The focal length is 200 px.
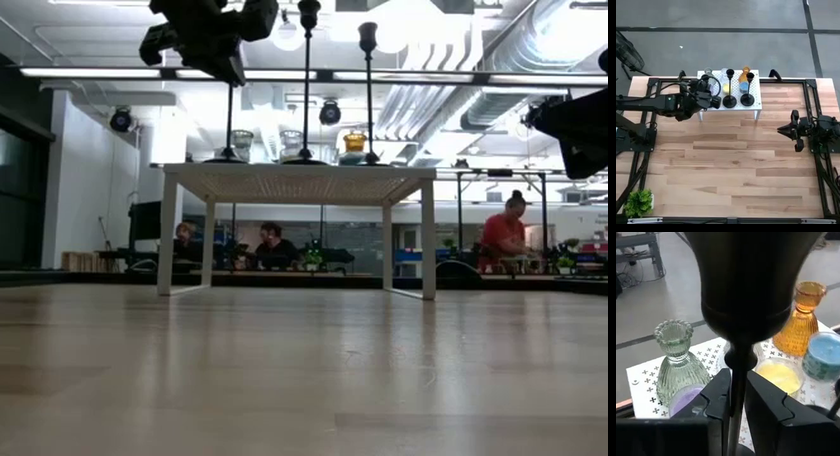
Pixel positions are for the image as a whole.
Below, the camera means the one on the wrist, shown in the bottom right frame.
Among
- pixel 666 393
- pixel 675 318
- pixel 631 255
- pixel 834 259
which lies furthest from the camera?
pixel 834 259

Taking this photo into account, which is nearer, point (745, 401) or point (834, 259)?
point (745, 401)

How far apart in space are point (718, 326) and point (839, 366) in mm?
226

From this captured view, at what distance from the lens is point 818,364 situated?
0.26m

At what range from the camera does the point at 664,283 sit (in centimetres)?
261.6

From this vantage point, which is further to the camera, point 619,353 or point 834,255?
point 834,255

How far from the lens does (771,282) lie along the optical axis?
63mm

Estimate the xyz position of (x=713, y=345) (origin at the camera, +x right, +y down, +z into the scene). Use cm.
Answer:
(-2.4, 0.3, 32.6)

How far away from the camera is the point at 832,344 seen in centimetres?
26.9

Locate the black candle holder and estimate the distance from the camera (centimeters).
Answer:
[747, 288], 6.3 centimeters

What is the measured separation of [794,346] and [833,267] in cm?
317.1

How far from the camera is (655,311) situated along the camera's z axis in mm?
2161

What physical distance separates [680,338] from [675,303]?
86.34 inches

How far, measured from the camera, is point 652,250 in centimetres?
259.9

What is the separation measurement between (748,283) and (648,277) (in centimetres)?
298.7

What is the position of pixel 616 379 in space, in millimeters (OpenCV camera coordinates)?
(-863, 278, 1511)

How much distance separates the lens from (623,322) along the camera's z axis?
201.6 cm

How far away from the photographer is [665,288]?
2.54 meters
